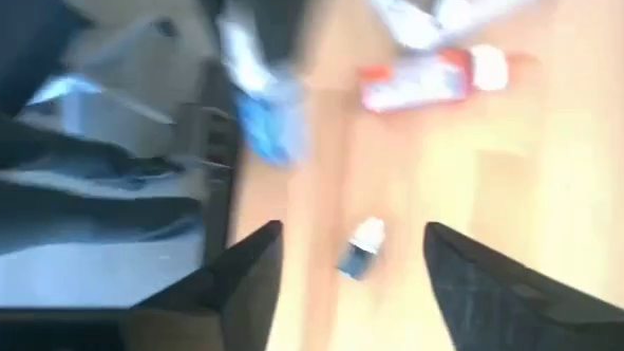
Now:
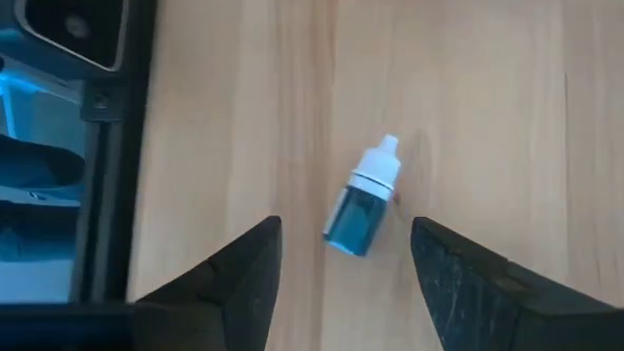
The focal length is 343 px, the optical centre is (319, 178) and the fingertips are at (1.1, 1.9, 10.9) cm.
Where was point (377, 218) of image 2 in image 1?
[368, 262]
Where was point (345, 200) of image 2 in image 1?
[350, 251]
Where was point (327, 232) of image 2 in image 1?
[340, 267]
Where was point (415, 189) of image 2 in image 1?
[392, 250]
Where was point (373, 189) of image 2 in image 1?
[366, 248]
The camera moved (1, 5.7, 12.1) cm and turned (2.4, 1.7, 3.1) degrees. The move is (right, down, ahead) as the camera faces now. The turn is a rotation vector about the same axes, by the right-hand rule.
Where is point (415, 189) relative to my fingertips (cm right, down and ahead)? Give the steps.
Match in image 1: (392, 250)
Lens distortion: small
Corrected for the turn = (392, 250) rotated by (-2.4, -1.7, -3.1) degrees = (386, 261)
Disparity in y = 261 - 189 = 72 px
Pixels from centre = 261 - 178 = 83 px
Depth = (focal length * move down - pixels from centre * move ahead) / disparity = (343 * 5.7 - 83 * 12.1) / 72 = (1955.1 - 1004.3) / 72 = 950.8 / 72 = 13.2 cm
Right of the camera = (x - centre x) * depth / focal length = (415 - 319) * 13.2 / 343 = 3.7 cm
Down from the camera = (y - centre y) * depth / focal length = (189 - 178) * 13.2 / 343 = 0.4 cm
Offset = (right, down, depth) - fingertips = (3.7, 0.4, 13.2) - (1.1, 1.9, 10.9) = (2.6, -1.5, 2.3) cm
Is that point where the fingertips would close? no
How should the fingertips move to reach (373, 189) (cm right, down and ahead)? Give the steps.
Match in image 1: (366, 248)
Lens distortion: small
Corrected for the turn = (366, 248) rotated by (-2.4, -1.7, -3.1) degrees = (360, 260)
Disparity in y = 260 - 189 = 71 px
Pixels from centre = 260 - 178 = 82 px
Depth = (focal length * move down - pixels from centre * move ahead) / disparity = (343 * 5.7 - 82 * 12.1) / 71 = (1955.1 - 992.2) / 71 = 962.9 / 71 = 13.6 cm
Right of the camera = (x - centre x) * depth / focal length = (373 - 319) * 13.6 / 343 = 2.1 cm
Down from the camera = (y - centre y) * depth / focal length = (189 - 178) * 13.6 / 343 = 0.4 cm
Offset = (right, down, depth) - fingertips = (2.1, 0.4, 13.6) - (1.1, 1.9, 10.9) = (1.0, -1.5, 2.7) cm
Is that point where the fingertips would close? no
